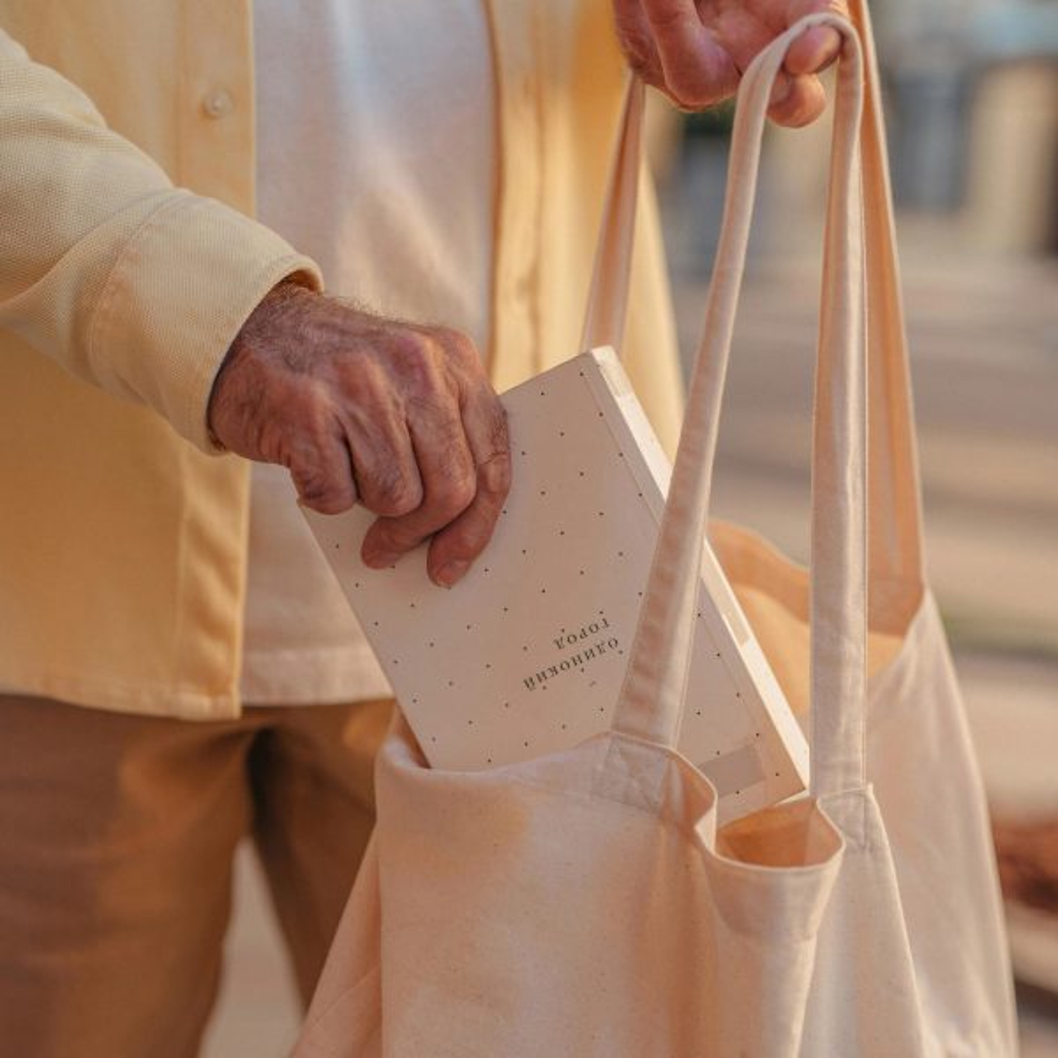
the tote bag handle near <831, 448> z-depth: 93.7 cm
